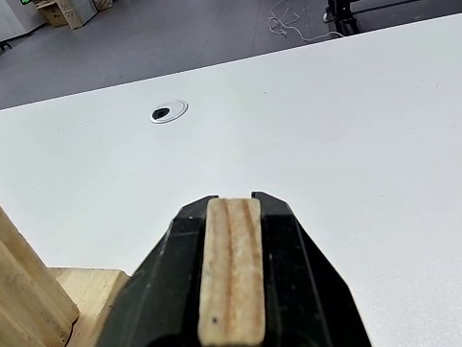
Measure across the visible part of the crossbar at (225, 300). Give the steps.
Actual size ≈ 1.3 cm
Edge pixels: (199, 300), (264, 300)
Apparent size = 264 − 199 = 65 px
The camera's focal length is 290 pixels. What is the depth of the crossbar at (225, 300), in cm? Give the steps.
Depth = focal length × actual size / apparent size = 290 × 1.3 / 65 = 5.8 cm
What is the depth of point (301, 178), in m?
0.25
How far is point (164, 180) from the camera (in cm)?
28.9
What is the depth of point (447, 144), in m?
0.23
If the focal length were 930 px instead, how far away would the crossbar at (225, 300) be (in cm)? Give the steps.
Depth = focal length × actual size / apparent size = 930 × 1.3 / 65 = 18.6 cm
